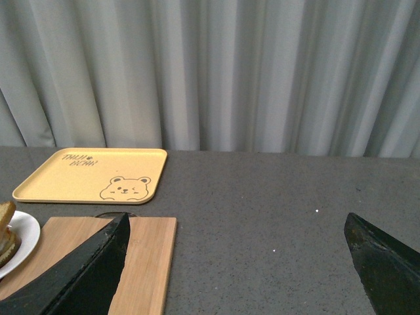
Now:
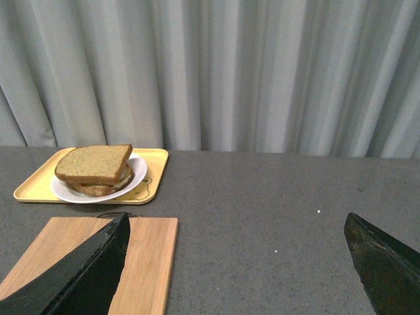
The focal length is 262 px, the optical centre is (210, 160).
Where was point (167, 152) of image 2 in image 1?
[165, 152]
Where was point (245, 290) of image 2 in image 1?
[243, 289]
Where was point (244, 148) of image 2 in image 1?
[243, 148]
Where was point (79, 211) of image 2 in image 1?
[78, 211]
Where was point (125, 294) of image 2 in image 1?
[123, 294]
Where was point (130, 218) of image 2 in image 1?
[130, 218]
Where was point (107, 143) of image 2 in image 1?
[106, 143]
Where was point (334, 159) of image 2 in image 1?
[332, 158]
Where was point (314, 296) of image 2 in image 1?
[311, 294]
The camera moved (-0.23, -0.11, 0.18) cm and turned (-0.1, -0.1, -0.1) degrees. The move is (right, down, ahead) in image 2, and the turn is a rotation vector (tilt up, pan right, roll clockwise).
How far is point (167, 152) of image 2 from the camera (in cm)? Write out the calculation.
Same point in image 1: (165, 152)
Lens distortion: small
Corrected for the turn = (165, 152) rotated by (0.1, 0.1, 0.1) degrees = (165, 151)
Disparity in x = 165 − 167 = -2 px, too small to triangulate
Depth by eye ≈ 71.6 cm
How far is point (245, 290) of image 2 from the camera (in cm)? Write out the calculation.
Same point in image 1: (243, 289)
Lens distortion: small
Corrected for the turn = (243, 289) rotated by (0.1, 0.1, 0.1) degrees = (243, 289)
Disparity in x = 243 − 245 = -2 px, too small to triangulate
Depth by eye ≈ 37.7 cm
